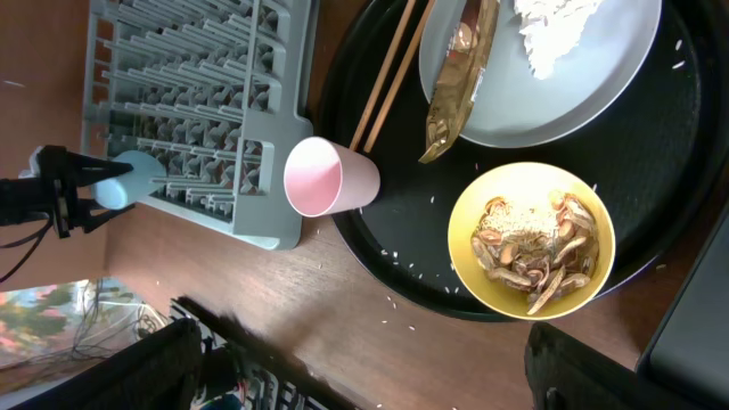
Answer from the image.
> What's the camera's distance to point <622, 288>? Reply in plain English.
Around 28.3 centimetres.
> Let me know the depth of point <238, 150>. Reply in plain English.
I'd estimate 40.2 centimetres.
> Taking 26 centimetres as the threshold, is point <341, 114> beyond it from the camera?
Yes
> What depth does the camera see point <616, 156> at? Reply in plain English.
28.4 centimetres.
